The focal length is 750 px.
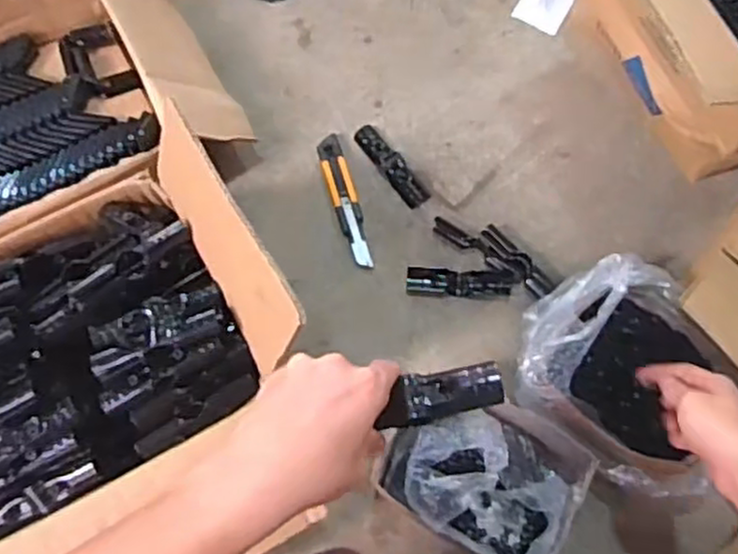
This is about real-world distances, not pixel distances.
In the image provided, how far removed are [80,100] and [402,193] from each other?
1.369 ft

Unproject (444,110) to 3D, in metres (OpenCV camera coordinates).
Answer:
(0.103, -0.222, 1.009)

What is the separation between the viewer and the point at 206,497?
0.402m

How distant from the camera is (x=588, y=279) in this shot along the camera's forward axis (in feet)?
2.710

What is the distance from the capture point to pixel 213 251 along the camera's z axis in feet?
2.488

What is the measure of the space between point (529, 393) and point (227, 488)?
1.555 feet

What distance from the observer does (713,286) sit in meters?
0.727

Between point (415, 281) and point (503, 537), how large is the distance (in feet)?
1.054

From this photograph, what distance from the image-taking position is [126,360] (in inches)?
29.09

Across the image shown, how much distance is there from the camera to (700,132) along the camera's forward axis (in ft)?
2.793

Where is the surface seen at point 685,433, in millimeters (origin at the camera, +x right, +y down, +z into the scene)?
(266, 131, 606)

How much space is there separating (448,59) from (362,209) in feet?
0.832

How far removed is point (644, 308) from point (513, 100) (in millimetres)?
343

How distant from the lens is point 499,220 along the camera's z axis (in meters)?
0.957

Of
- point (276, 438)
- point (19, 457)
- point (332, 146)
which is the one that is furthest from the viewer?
point (332, 146)

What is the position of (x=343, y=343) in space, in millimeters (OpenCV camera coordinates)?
(-29, 80, 896)

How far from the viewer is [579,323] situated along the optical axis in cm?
78.2

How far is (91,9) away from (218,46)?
0.533 feet

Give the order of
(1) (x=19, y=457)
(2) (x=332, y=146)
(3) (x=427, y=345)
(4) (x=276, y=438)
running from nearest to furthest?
1. (4) (x=276, y=438)
2. (1) (x=19, y=457)
3. (3) (x=427, y=345)
4. (2) (x=332, y=146)

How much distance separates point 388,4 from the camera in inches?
42.34

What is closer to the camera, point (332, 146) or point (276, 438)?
point (276, 438)

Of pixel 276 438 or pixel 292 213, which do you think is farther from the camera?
pixel 292 213

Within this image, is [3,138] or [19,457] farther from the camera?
[3,138]
